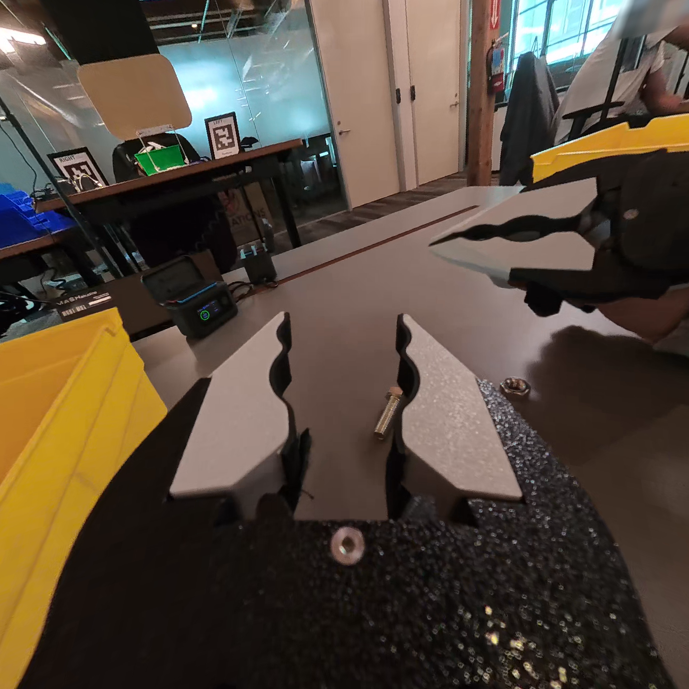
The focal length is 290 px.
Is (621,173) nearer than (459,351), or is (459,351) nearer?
(621,173)

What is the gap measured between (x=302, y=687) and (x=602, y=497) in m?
0.18

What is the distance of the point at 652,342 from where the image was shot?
22.0 cm

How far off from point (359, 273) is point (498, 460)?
411 mm

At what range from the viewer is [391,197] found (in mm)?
4268

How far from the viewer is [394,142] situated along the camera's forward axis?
4.06 metres

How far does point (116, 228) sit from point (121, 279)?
2179mm

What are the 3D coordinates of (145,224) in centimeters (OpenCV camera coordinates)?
(-111.8, -67.5, 162.1)

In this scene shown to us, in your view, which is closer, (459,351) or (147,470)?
(147,470)

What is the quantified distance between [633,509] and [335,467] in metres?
0.15

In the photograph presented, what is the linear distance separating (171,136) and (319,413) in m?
1.74

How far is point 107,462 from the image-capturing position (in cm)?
15.3

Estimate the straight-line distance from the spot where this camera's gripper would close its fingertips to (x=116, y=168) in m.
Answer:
2.59

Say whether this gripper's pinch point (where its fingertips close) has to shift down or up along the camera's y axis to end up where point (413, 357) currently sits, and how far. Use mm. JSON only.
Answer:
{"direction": "down", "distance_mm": 21}

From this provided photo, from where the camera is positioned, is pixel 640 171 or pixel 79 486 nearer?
pixel 79 486

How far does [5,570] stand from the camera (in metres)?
0.09

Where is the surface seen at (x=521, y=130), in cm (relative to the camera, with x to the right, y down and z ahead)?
(100.2, -121.5, 163.8)

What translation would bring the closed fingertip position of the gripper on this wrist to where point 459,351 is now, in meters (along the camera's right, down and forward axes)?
(0.103, 0.023, 0.108)

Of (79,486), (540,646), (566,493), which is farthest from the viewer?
(79,486)

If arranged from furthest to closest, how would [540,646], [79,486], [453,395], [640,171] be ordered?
[640,171] → [79,486] → [453,395] → [540,646]

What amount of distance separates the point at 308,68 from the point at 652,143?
4.11 m

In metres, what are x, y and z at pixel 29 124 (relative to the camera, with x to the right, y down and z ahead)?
(-2.710, -1.893, 2.490)

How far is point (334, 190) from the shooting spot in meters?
4.03

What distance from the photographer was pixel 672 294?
0.562 ft

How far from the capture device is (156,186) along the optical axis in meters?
1.37

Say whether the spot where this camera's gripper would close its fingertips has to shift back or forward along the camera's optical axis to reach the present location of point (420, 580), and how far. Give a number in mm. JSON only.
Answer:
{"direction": "back", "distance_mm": 106}

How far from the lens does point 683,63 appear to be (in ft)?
6.19
